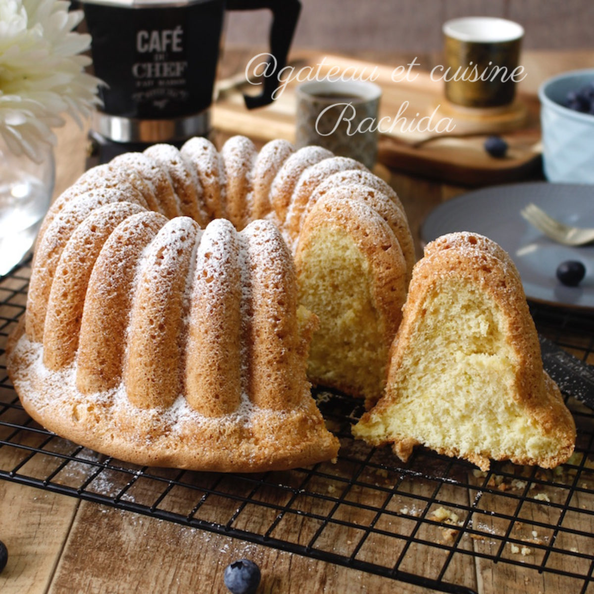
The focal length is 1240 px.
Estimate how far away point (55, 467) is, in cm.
60.8
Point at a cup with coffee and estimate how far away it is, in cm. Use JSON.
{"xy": [481, 62], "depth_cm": 90.7}
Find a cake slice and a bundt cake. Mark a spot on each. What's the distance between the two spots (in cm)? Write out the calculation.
Cake slice: pixel (469, 365), depth ≈ 60.6 cm
Bundt cake: pixel (210, 303), depth ≈ 59.0 cm
Gap across the image ≈ 12.9 cm
Depth gap = 60.6 − 59.0 = 1.6 cm
Straight-line distance = √(gap across the image² + depth gap²) = √(12.9² + 1.6²) = 13.0 cm
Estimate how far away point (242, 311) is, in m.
0.600
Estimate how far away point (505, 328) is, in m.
0.597
